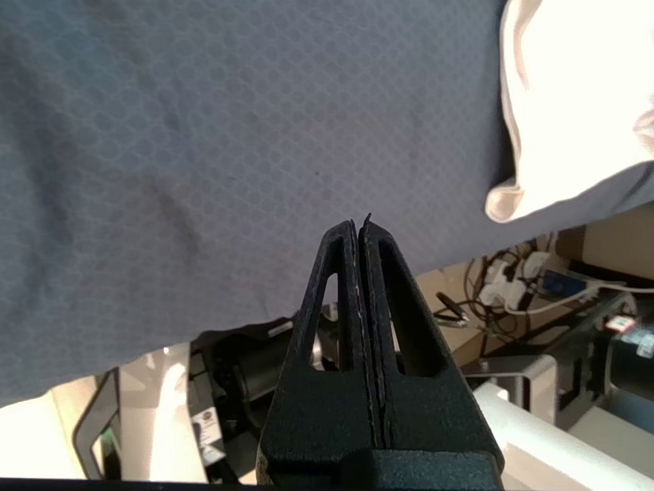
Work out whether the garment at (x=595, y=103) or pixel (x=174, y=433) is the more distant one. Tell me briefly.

Pixel (x=174, y=433), I'd say.

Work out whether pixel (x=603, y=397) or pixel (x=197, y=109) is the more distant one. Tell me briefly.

Pixel (x=603, y=397), I'd say.

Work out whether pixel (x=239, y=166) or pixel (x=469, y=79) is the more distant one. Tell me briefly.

Pixel (x=469, y=79), I'd say.

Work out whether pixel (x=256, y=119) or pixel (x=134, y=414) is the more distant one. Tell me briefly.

Pixel (x=134, y=414), I'd say.

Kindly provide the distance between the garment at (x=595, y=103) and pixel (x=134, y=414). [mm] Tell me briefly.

About 591 mm.

